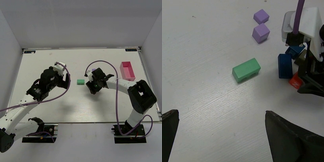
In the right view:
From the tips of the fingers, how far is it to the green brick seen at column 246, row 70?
22.2 cm
